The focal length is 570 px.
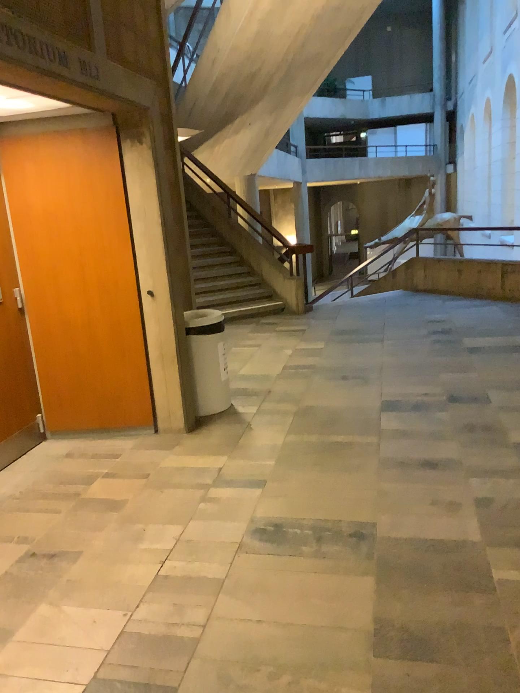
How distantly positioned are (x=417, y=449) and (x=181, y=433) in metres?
1.56

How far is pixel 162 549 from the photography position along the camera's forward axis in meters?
2.59

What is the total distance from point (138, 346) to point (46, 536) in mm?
1426

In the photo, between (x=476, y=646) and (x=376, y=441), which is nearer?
(x=476, y=646)

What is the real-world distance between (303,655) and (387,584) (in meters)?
0.48

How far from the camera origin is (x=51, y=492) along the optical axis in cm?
321

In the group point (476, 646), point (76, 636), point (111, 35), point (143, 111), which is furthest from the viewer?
point (111, 35)

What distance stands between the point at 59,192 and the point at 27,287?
66 cm

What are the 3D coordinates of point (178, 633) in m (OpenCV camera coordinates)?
(-0.29, 1.06, 2.07)

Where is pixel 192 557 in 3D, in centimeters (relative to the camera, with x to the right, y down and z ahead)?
(-29, 96, 251)

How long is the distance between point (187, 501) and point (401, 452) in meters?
1.27

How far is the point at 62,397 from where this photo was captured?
3.98 meters

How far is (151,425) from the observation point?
157 inches

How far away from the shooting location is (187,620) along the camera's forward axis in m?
2.13

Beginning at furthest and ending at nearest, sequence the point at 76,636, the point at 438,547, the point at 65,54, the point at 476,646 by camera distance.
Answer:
1. the point at 65,54
2. the point at 438,547
3. the point at 76,636
4. the point at 476,646

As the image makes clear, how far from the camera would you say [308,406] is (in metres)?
4.23

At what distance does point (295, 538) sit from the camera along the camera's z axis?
2.59m

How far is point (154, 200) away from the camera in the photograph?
3.61 meters

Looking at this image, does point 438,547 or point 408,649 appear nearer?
point 408,649

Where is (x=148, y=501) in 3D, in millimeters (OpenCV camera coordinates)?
(-581, 857, 3041)

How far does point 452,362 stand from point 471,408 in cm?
104

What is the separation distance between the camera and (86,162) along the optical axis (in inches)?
142

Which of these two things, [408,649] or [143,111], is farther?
[143,111]
